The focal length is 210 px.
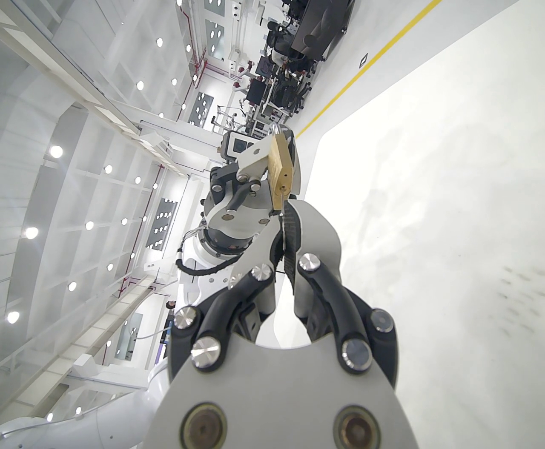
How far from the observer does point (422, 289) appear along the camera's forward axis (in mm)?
214

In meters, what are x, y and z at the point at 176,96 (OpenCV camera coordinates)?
(-3.006, -3.652, 6.059)

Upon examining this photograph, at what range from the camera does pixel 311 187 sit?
59.7cm

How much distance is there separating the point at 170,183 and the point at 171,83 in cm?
293.9

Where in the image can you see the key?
[282,203]

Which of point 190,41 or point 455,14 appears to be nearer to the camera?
point 455,14

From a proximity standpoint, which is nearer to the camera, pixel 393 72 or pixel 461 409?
pixel 461 409

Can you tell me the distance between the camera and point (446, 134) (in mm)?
234

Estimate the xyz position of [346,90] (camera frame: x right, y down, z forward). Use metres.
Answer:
(0.831, -1.451, 2.315)

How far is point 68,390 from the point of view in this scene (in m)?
3.441

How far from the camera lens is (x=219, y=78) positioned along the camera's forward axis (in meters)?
6.521

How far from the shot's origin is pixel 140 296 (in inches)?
234.72

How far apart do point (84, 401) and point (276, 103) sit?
26.050 ft

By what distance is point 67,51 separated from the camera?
2792mm

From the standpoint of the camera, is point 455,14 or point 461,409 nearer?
point 461,409

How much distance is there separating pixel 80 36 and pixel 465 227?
5238mm

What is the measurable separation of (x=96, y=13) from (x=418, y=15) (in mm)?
4841

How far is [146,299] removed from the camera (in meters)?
5.962
